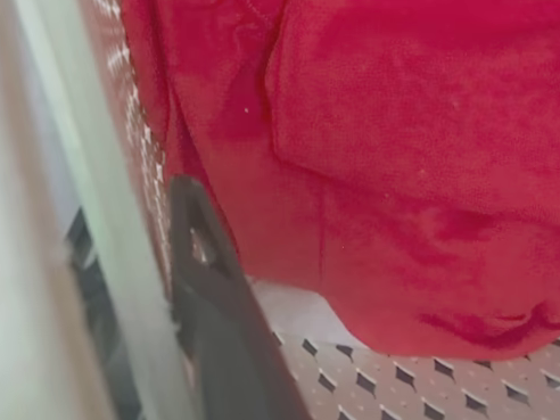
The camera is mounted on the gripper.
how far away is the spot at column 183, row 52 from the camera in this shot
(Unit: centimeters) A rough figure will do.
~20 cm.
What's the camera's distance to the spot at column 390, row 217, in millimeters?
~212 mm.
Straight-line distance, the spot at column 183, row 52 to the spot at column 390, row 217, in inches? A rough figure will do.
~4 in.
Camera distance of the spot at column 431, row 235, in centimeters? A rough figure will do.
~21 cm.
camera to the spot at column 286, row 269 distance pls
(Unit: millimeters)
~219 mm.
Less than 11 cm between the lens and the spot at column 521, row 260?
Nope.
